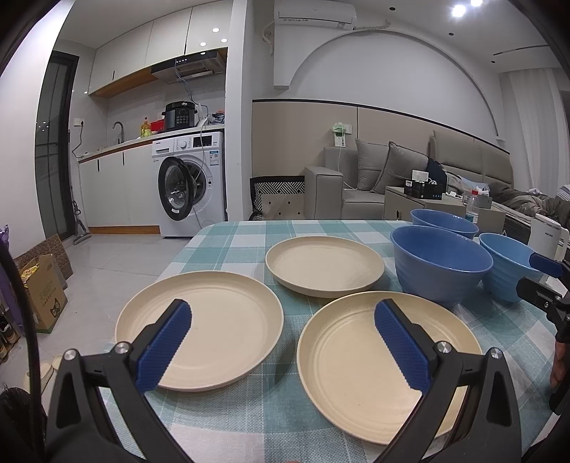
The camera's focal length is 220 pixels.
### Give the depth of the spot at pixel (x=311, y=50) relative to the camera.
1.572 metres.

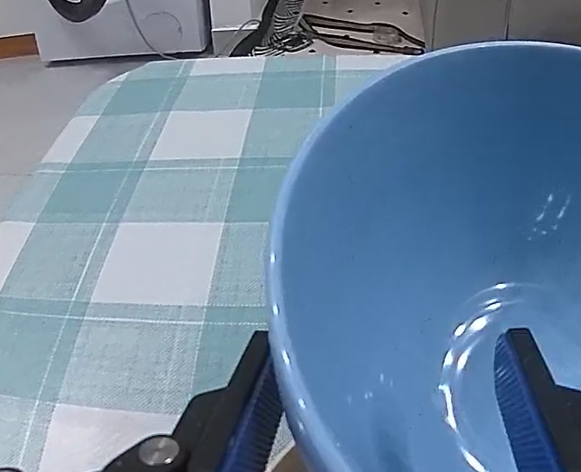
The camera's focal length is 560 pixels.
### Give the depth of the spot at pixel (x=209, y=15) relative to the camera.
1.610 metres.

